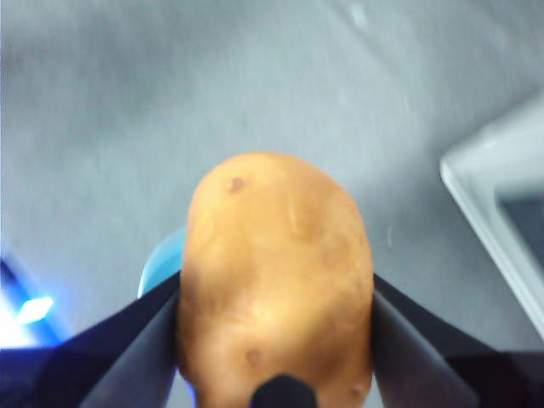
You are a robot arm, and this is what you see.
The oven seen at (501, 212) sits 34.9 cm from the camera.
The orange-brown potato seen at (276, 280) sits 8.7 cm from the camera.
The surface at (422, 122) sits 41.1 cm from the camera.
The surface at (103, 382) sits 7.3 cm from the camera.
